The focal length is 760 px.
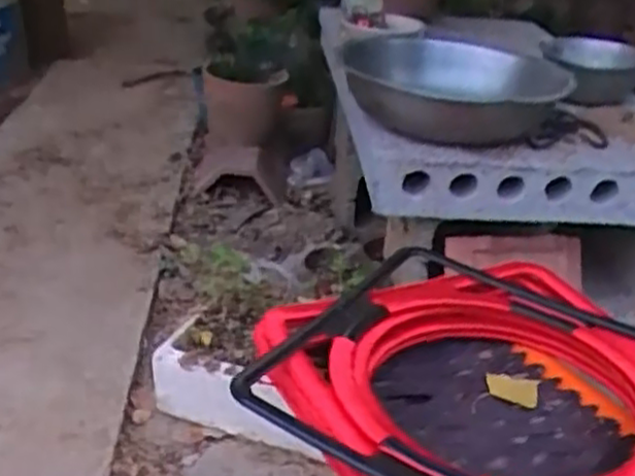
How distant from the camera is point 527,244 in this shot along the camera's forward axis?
1.01 meters

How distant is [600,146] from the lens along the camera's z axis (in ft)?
3.31

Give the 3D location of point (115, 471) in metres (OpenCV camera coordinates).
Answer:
(-0.272, 0.315, 1.024)

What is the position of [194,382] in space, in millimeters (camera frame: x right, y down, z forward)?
(-176, 207, 1085)

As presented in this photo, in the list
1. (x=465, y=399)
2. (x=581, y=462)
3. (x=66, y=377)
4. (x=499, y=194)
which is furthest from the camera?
(x=66, y=377)

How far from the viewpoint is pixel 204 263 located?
4.565 feet

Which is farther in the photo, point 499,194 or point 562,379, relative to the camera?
point 499,194

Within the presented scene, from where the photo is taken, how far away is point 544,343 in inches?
28.95

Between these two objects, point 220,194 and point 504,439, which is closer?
point 504,439

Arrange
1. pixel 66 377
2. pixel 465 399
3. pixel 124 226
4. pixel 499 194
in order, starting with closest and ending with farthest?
pixel 465 399
pixel 499 194
pixel 66 377
pixel 124 226

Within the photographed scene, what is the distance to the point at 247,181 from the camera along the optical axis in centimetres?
176.9

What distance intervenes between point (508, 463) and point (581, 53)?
3.183ft

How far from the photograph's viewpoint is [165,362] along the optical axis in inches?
43.02

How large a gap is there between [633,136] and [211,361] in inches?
27.36

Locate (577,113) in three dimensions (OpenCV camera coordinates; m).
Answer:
(0.378, -0.180, 1.097)

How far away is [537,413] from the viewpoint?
26.05 inches

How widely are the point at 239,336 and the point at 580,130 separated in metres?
0.57

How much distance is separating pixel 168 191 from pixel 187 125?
53.3cm

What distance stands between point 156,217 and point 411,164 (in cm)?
88.9

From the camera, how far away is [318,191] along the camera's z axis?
179.9 cm

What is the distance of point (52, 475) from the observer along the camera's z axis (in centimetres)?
99.0

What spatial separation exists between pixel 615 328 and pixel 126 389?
741 millimetres

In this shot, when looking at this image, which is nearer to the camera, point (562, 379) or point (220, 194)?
point (562, 379)
